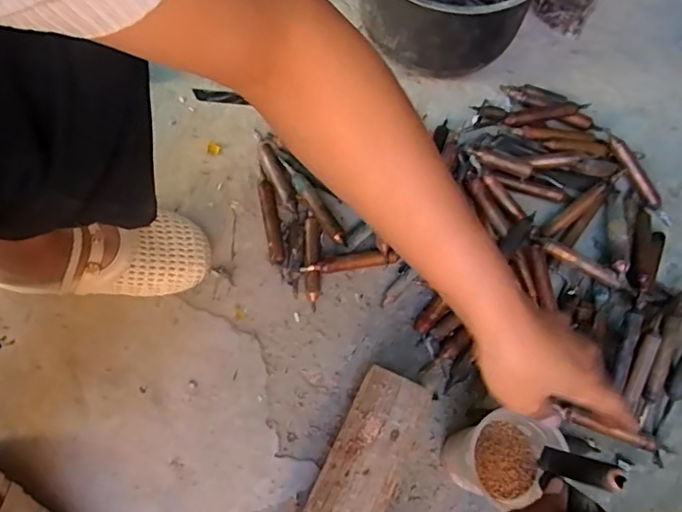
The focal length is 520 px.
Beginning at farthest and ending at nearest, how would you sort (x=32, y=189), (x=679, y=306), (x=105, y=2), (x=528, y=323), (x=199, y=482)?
(x=679, y=306)
(x=199, y=482)
(x=528, y=323)
(x=32, y=189)
(x=105, y=2)

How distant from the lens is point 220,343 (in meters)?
0.589

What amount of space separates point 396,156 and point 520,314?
4.82 inches

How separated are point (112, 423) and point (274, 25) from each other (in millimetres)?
467

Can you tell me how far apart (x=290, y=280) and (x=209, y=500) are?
25.3cm

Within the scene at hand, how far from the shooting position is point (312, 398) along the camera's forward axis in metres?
0.582

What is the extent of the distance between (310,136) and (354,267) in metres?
0.332

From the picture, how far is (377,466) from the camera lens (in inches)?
20.30

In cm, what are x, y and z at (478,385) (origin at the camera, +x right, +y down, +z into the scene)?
(15.6, 14.8, 60.1)

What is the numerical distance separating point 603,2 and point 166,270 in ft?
2.350

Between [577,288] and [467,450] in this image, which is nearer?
[467,450]

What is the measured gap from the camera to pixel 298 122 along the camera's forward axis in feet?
0.978

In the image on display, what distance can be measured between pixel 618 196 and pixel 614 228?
50 mm

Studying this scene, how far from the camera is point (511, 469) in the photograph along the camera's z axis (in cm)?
48.4

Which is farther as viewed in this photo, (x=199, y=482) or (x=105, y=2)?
(x=199, y=482)

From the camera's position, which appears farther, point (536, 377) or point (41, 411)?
point (41, 411)

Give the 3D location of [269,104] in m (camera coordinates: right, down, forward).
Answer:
(-0.041, -0.085, 0.297)

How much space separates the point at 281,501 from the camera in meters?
0.542

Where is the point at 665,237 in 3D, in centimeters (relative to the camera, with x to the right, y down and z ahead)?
(39.7, -2.2, 65.4)

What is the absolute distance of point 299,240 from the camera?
0.627 m

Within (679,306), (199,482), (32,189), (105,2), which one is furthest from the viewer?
(679,306)

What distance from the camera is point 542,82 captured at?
2.338 ft

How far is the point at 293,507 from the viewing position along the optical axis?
541mm
